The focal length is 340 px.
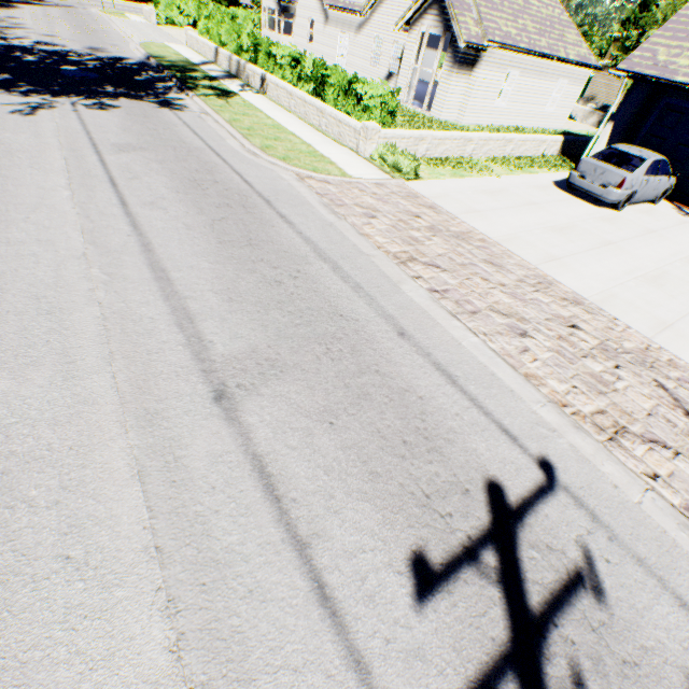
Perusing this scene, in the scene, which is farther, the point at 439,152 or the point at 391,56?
the point at 391,56

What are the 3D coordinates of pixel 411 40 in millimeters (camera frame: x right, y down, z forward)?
(3625, -16387, 18562)

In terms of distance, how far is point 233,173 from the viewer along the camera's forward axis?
8.45 metres

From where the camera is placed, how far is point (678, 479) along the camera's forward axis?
403cm

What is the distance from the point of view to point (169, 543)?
278 cm

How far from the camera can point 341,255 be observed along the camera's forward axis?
21.2 feet

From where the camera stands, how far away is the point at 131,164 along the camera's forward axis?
790cm

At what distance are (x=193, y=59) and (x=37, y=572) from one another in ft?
79.9

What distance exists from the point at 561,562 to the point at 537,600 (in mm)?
462

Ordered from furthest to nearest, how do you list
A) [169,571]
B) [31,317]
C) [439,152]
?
[439,152] → [31,317] → [169,571]

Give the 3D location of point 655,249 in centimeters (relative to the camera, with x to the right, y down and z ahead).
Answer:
(865, -265, 959)

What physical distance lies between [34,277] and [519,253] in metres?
8.91

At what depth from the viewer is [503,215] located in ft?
31.1

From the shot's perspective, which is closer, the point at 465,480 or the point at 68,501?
the point at 68,501

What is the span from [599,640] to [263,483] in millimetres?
3053

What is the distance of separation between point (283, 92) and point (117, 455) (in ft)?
51.5

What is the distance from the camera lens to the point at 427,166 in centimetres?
1182

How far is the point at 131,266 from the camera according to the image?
523cm

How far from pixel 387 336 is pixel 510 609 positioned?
327 cm

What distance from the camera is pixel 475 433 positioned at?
4043 millimetres

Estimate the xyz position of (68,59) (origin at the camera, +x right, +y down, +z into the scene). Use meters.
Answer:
(-11.44, -11.80, 14.27)

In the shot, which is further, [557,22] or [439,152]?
[557,22]

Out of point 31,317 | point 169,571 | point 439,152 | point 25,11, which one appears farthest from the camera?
point 25,11
